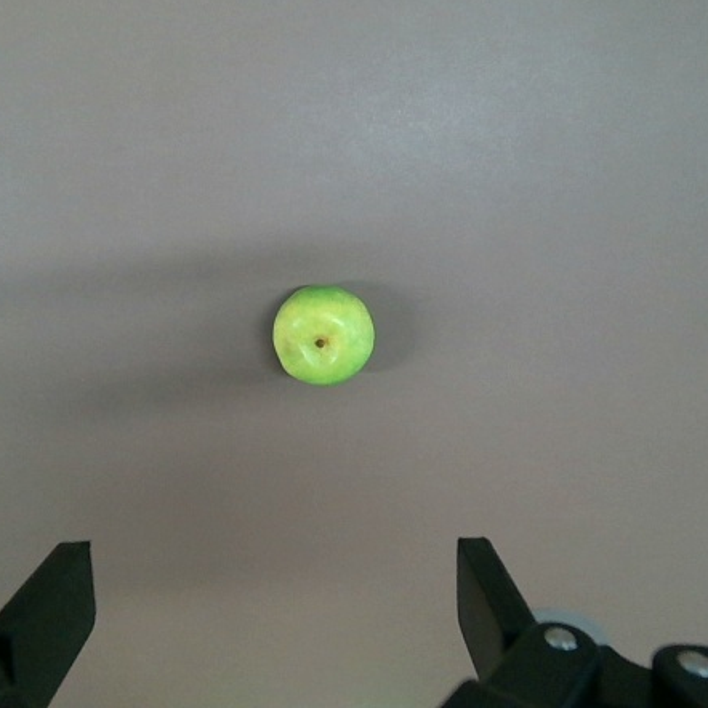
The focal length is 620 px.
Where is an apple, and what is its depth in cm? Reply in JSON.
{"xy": [324, 332], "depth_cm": 48.4}
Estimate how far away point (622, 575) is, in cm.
59.6
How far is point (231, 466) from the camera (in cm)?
58.2
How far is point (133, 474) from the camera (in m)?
0.586
